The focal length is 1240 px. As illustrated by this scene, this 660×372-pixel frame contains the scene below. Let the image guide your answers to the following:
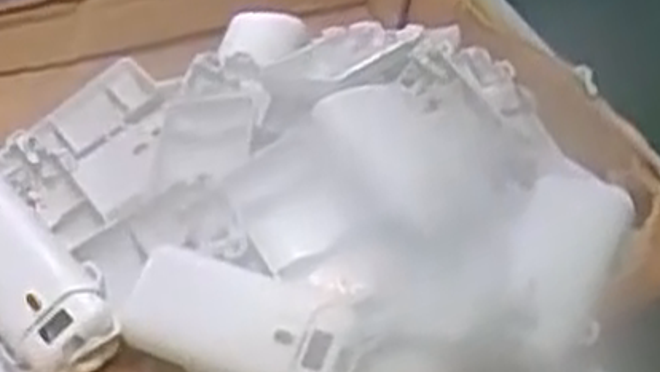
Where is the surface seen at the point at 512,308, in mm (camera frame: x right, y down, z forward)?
(71, 48, 490)

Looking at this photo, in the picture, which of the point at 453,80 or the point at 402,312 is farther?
the point at 453,80

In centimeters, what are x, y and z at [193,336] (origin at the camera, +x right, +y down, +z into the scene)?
(-5.2, 5.7, 47.2)

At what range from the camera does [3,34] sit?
0.71 m

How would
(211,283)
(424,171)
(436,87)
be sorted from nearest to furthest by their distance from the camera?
(211,283) → (424,171) → (436,87)

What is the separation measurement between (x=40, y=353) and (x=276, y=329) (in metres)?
0.10

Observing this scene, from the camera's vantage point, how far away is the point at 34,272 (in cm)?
50.6

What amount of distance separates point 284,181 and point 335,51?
0.420 feet

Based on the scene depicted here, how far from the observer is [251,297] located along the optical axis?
1.554 ft

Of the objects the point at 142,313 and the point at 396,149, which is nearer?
the point at 142,313

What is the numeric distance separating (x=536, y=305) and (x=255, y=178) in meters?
0.13

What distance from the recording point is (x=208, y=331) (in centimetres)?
46.9

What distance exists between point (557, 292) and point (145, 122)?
8.25 inches

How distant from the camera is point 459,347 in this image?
1.582ft

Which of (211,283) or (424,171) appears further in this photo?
(424,171)

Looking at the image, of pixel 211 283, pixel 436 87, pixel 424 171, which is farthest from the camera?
pixel 436 87

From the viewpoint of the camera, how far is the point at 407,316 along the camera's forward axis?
483 mm

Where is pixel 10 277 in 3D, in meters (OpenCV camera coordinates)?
(-0.133, 0.038, 0.508)

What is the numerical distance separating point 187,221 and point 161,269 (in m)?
0.02

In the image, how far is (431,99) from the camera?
58.6cm

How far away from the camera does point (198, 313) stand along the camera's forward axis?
473 mm

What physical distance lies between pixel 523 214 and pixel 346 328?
99mm

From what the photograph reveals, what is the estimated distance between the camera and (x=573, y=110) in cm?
60.7
